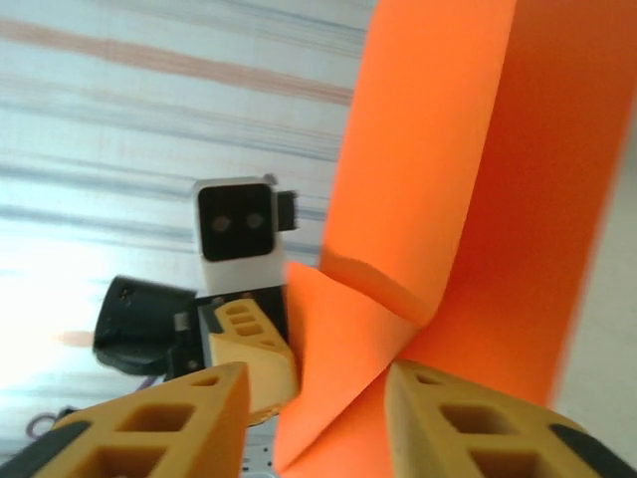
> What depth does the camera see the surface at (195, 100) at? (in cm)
67 centimetres.
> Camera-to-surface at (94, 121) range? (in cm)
65 centimetres.
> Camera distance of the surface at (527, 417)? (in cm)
6 centimetres.
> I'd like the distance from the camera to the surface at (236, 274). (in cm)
22 centimetres.
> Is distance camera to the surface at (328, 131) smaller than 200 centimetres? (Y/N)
Y.
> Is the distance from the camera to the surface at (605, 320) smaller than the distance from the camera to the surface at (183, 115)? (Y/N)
Y.
